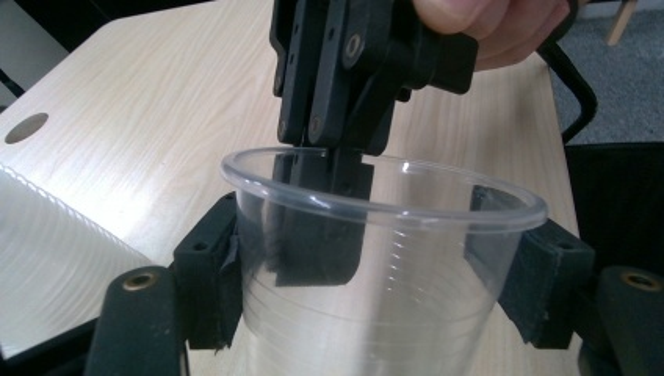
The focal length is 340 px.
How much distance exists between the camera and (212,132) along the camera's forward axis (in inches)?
11.21

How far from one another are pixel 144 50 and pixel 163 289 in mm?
463

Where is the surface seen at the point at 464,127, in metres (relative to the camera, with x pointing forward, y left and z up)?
(0.218, -0.085, 0.039)

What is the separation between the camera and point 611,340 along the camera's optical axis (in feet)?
0.187

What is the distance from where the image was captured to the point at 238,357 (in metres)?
0.166

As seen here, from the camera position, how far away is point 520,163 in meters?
0.191

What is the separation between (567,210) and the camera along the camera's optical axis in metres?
0.167

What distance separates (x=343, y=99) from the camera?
11.3 centimetres

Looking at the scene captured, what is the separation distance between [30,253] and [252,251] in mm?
135

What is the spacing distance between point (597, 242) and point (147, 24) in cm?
59.9

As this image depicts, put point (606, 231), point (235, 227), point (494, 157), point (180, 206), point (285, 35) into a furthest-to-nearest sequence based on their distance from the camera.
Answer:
point (606, 231) → point (180, 206) → point (494, 157) → point (285, 35) → point (235, 227)

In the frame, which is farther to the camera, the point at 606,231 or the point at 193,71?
the point at 193,71

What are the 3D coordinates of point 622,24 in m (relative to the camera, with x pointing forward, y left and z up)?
(1.004, -0.862, 0.488)

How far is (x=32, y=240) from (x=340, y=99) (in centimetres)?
14.5

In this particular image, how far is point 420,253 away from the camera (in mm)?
60

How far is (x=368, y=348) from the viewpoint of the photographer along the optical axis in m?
0.066

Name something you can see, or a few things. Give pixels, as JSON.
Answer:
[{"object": "clear plastic cup", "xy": [376, 265]}]
